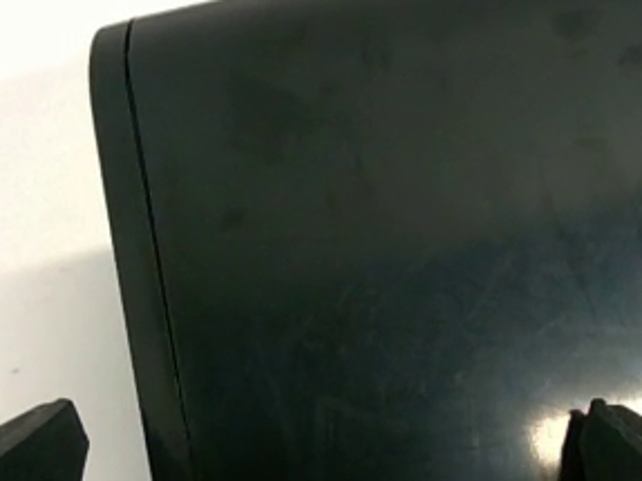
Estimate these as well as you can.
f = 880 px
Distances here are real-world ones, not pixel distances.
- I'm wondering how far pixel (36, 65) is from pixel (144, 283).
- approx. 25.4 cm
- In this picture, how far from the camera is pixel (36, 65)?
- approx. 39.2 cm
- Is pixel (296, 21) or pixel (616, 435) the nearer one?
- pixel (616, 435)
- depth of pixel (419, 39)
- approx. 17.4 cm
- What depth would a depth sensor at the camera report for pixel (242, 139)?
- approx. 17.4 cm
- I'd like to know the distance between pixel (419, 39) and pixel (616, 435).
- approx. 8.6 cm
